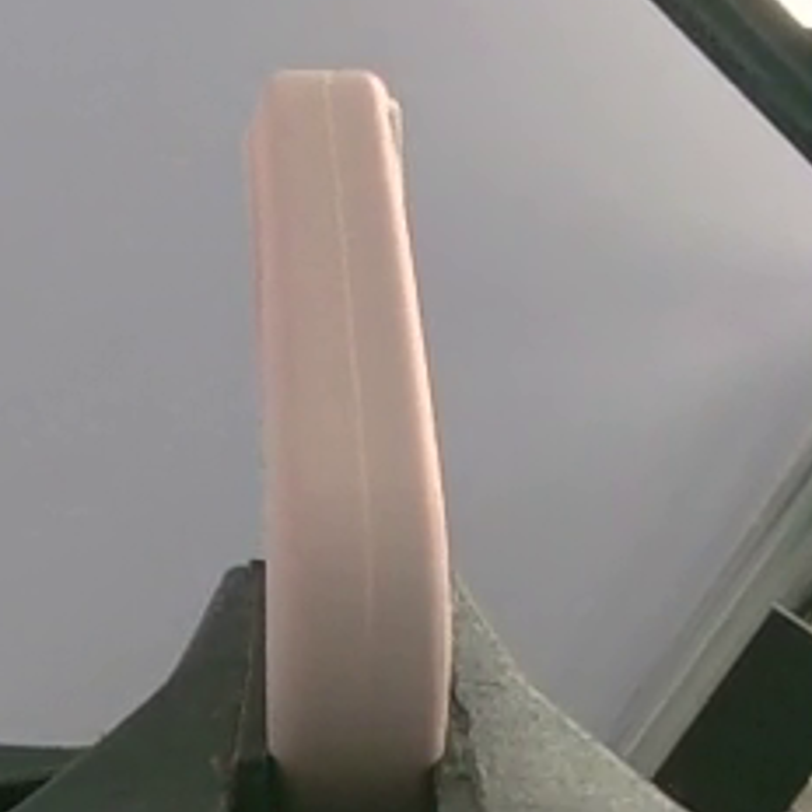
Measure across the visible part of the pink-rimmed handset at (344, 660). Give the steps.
Real size ≈ 1.2 cm
Edge pixels: (268, 662), (450, 659)
Size in pixels = √((450 - 268)² + (662 - 659)²) = 182 px
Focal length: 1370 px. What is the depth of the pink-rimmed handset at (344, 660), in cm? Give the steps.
Depth = focal length × real size / size in pixels = 1370 × 1.2 / 182 = 9.0 cm
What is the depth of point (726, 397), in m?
0.951
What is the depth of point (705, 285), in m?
0.933
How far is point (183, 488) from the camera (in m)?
0.835
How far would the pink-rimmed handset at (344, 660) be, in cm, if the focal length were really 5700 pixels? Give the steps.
Depth = focal length × real size / size in pixels = 5700 × 1.2 / 182 = 37.6 cm
